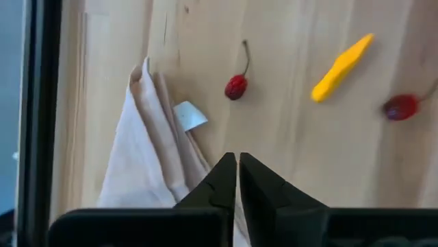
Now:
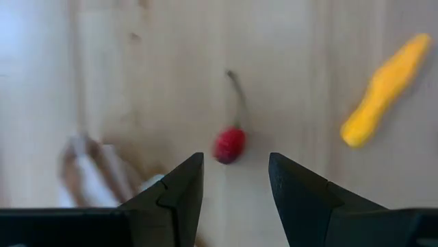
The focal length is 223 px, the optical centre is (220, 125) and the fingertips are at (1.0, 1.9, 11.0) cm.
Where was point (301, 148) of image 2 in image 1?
[283, 98]
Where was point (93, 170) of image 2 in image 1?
[149, 85]
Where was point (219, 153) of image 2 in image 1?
[228, 92]
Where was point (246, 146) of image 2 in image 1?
[247, 89]
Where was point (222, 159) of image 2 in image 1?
[230, 96]
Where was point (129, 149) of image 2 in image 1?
[170, 80]
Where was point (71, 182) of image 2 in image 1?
[134, 92]
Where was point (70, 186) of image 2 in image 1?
[133, 94]
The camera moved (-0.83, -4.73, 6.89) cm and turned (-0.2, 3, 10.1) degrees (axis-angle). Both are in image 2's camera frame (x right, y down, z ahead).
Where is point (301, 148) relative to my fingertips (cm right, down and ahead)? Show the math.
In image 1: (283, 98)
Lens distortion: small
Corrected for the turn = (283, 98) rotated by (0.2, -3, -10.1) degrees = (265, 88)
Parallax in y = 88 − 148 = -60 px
Pixels from centre = 88 − 125 = -37 px
Depth = (focal length × move down − pixels from centre × move ahead) / parallax = (223 × (-4.73) − (-37) × 6.89) / (-60) = (-1054.79 − (-254.93)) / (-60) = -799.86 / (-60) = 13.3 cm
Right of the camera = (x − centre x) × depth / focal length = (301 − 220) × 13.3 / 223 = 4.8 cm
Down from the camera = (y − centre y) × depth / focal length = (148 − 125) × 13.3 / 223 = 1.4 cm
Offset = (right, down, depth) − fingertips = (4.8, 1.4, 13.3) − (1.0, 1.9, 11.0) = (3.8, -0.5, 2.3) cm
Would closing now pinch that exact spot? no
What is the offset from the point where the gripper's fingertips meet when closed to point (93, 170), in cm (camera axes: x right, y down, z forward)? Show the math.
In image 1: (149, 85)
Lens distortion: small
Corrected for the turn = (149, 85) rotated by (0.2, -3, -10.1) degrees = (130, 98)
Parallax in y = 98 − 170 = -72 px
Pixels from centre = 98 − 125 = -27 px
Depth = (focal length × move down − pixels from centre × move ahead) / parallax = (223 × (-4.73) − (-27) × 6.89) / (-72) = (-1054.79 − (-186.03)) / (-72) = -868.76 / (-72) = 12.1 cm
Right of the camera = (x − centre x) × depth / focal length = (93 − 220) × 12.1 / 223 = -6.9 cm
Down from the camera = (y − centre y) × depth / focal length = (170 − 125) × 12.1 / 223 = 2.4 cm
Offset = (right, down, depth) − fingertips = (-6.9, 2.4, 12.1) − (1.0, 1.9, 11.0) = (-7.9, 0.5, 1.1) cm
Would closing now pinch that exact spot? no
